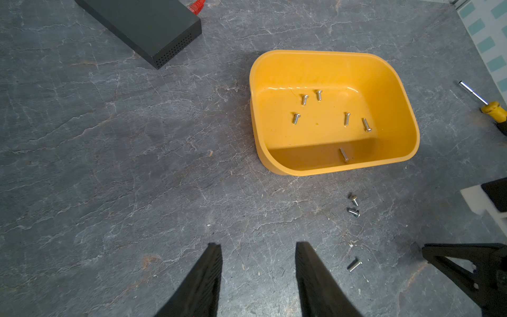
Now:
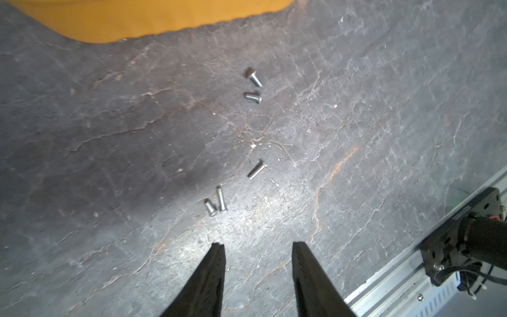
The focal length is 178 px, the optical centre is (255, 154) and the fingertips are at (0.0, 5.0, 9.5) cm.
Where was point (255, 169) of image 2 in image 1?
[352, 264]
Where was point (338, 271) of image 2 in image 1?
out of view
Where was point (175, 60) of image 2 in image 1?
[311, 184]
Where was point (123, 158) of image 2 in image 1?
[278, 239]
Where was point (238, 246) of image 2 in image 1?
out of view
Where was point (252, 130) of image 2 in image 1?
[350, 234]
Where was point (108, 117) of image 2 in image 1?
[275, 212]
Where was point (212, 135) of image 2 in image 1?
[327, 233]
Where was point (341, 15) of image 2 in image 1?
[405, 165]
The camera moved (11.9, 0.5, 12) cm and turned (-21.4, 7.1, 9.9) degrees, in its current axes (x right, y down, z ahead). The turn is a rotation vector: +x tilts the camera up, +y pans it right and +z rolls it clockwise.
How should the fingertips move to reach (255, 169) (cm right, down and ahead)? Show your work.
In image 1: (352, 264)
Lens distortion: small
Without the rotation = (352, 264) rotated by (21.4, -7.1, -9.9) degrees = (325, 170)
Shift in x = 325 - 255 = 70 px
Pixels from centre = 325 - 255 = 70 px
Depth = (focal length · move right - pixels from centre · move ahead) / shift = (178 · 11.9 - 70 · 12) / 70 = (2118.2 - 840) / 70 = 1278.2 / 70 = 18.3 cm
Right of the camera = (x - centre x) · depth / focal length = (255 - 255) · 18.3 / 178 = 0.0 cm
Down from the camera = (y - centre y) · depth / focal length = (169 - 154) · 18.3 / 178 = 1.5 cm
From the fingertips = (right, down, depth) - fingertips = (0.0, 1.5, 18.3) - (0.0, 5.0, 9.5) = (0.0, -3.5, 8.8) cm
Between the fingers? no
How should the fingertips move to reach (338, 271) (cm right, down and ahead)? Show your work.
In image 1: out of view, so can't triangulate
Depth by eye ≈ 22.0 cm
Right of the camera ≈ 10.4 cm
Down from the camera ≈ 13.7 cm
From the fingertips = (right, down, depth) - fingertips = (10.4, 13.7, 22.0) - (0.0, 5.0, 9.5) = (10.4, 8.7, 12.5) cm
Between the fingers? no
